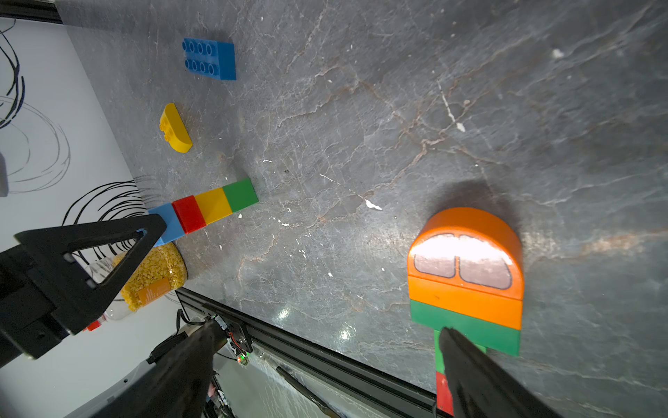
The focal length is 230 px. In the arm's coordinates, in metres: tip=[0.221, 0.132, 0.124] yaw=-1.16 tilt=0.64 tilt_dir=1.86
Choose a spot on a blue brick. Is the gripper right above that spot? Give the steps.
Blue brick: pixel (209, 55)
Spot straight below the gripper: (420, 228)
Error right in the image ≈ -0.216 m
Error up in the image ≈ 0.125 m
Image right, in the arm's axes = (cos(yaw), sin(yaw)) = (cos(-1.16), sin(-1.16)) = (0.399, -0.917)
Image up, in the arm's axes = (-sin(yaw), cos(yaw)) = (0.917, 0.399)
Move = error right · image right + error up · image up = -0.216 · (0.399, -0.917) + 0.125 · (0.917, 0.399) = (0.028, 0.248) m
New position = tip + move = (0.221, 0.132) + (0.028, 0.248) = (0.249, 0.380) m
Distance to move = √(0.028² + 0.248²) = 0.250 m
Lined up (within 0.02 m)? 0.250 ≥ 0.02, so no
